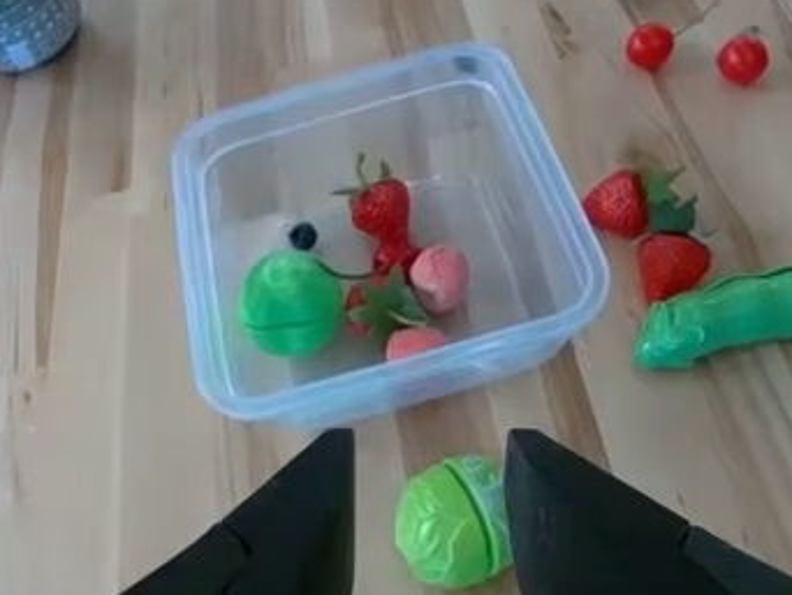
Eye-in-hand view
### Which way do you tap the round bright green toy fruit at (450, 512), left or right in this view, to open the gap between it and the strawberry at (672, 253)?
left

### Rotate this image 180 degrees: would the strawberry at (672, 253) then appear higher than the round bright green toy fruit at (450, 512)?
no

### After rotating the image 180 degrees, is the round bright green toy fruit at (450, 512) on the left or right of the green pod at (770, 306)?
right

### Rotate this image 180 degrees: would the green pod at (770, 306) then appear higher than the round bright green toy fruit at (450, 512)?
no

